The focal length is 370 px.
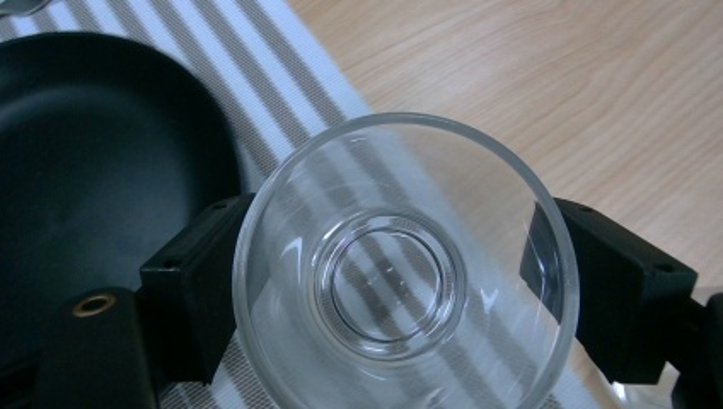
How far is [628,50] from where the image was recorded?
0.217m

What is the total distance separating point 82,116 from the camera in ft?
0.685

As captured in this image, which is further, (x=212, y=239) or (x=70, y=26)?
(x=70, y=26)

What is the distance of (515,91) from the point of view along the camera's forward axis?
8.41 inches

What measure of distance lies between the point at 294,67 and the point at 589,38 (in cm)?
17.8

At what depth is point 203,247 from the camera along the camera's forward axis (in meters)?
0.073

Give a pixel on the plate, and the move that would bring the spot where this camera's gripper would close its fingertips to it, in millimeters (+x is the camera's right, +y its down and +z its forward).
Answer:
[94, 154], offset (-159, -36, 91)

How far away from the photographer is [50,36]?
0.660ft

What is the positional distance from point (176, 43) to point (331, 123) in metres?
0.114

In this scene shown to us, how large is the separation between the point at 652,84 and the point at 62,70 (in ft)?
1.104

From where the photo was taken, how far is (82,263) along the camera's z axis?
0.192m

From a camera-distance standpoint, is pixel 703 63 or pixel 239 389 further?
pixel 703 63

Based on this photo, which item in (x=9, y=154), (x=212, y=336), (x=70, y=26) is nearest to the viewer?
(x=212, y=336)

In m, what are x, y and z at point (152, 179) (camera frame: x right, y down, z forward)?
(-0.114, -0.014, 0.200)

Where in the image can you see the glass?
[401,263]

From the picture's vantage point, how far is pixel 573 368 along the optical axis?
17.8 cm

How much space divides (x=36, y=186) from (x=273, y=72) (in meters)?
0.145

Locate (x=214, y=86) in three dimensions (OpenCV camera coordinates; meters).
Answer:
(-0.089, -0.071, 0.221)

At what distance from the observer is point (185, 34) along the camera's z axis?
0.231 metres
